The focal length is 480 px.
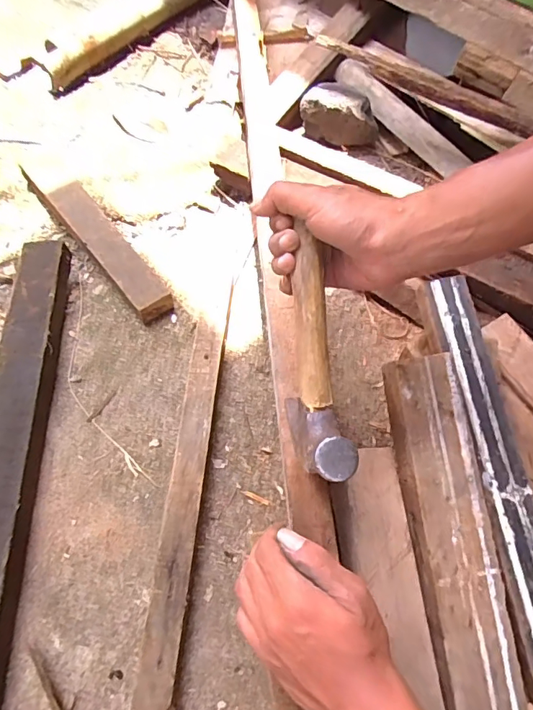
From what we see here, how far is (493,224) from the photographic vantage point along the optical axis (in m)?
0.313

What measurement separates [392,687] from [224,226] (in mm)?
592

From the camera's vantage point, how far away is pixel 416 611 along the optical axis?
412mm

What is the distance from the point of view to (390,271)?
349 mm

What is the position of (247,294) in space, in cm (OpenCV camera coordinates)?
(-2.4, -7.8, 62.0)

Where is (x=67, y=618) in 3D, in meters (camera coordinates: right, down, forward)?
(-0.182, 0.242, 0.443)

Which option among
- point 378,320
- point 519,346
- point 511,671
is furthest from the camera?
point 378,320

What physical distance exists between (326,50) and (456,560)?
0.734 metres

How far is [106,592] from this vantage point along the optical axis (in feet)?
1.495

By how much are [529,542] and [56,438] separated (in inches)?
19.05

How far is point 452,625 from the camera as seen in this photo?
397mm

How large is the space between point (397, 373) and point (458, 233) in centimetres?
15.3

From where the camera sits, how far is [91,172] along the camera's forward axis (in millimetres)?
749

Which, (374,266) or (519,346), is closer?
(374,266)

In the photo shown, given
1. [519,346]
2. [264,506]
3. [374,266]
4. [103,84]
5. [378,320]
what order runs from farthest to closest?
[103,84] > [378,320] > [519,346] > [264,506] > [374,266]

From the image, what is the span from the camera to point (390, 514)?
0.442m

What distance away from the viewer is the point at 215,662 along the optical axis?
1.417ft

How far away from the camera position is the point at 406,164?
0.753 metres

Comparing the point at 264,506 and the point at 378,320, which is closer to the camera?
the point at 264,506

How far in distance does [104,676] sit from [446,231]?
45.8 centimetres

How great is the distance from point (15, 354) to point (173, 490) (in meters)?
0.239

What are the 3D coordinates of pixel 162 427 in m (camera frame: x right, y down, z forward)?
(-0.116, 0.081, 0.539)
